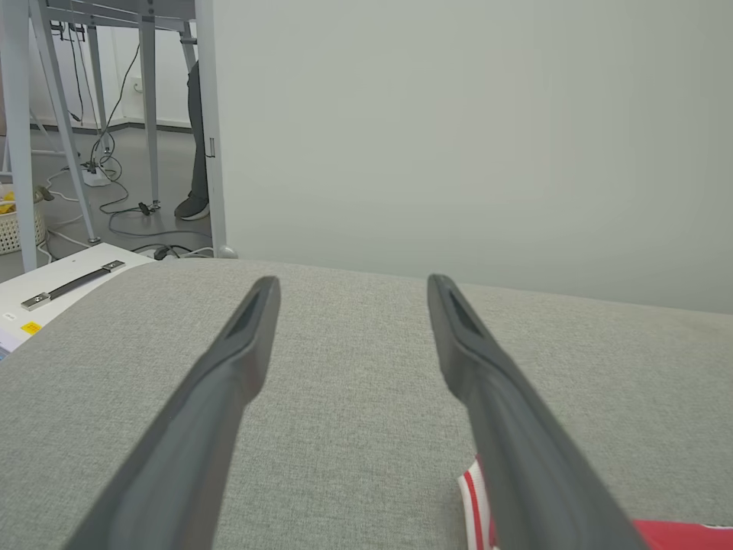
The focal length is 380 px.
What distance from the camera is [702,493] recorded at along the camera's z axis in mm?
237

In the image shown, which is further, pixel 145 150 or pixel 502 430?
pixel 145 150

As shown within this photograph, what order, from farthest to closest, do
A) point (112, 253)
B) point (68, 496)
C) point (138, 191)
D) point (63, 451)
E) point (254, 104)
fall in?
point (138, 191), point (112, 253), point (254, 104), point (63, 451), point (68, 496)

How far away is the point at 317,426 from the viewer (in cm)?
24.5

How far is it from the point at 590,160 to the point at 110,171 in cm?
187.6

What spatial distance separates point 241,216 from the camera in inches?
25.87

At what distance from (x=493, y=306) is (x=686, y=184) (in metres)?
0.41

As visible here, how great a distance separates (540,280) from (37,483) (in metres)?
0.69

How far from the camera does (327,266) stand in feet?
2.25

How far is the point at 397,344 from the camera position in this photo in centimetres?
32.5

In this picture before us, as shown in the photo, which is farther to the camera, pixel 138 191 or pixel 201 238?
pixel 138 191

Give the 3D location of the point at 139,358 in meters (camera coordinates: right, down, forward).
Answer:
(-0.179, 0.066, 0.281)

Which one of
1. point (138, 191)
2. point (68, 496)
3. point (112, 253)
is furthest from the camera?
point (138, 191)

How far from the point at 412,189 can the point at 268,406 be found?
442mm

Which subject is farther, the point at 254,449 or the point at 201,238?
the point at 201,238

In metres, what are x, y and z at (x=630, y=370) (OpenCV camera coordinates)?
(0.226, 0.081, 0.333)

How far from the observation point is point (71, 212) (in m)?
1.24

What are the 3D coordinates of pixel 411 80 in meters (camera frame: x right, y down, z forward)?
(0.064, -0.278, 0.526)

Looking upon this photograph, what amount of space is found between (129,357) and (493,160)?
0.53 metres

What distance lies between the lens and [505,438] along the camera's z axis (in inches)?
2.68

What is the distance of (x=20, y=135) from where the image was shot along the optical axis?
0.71m

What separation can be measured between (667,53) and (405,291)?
470mm

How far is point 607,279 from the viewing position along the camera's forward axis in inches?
25.61
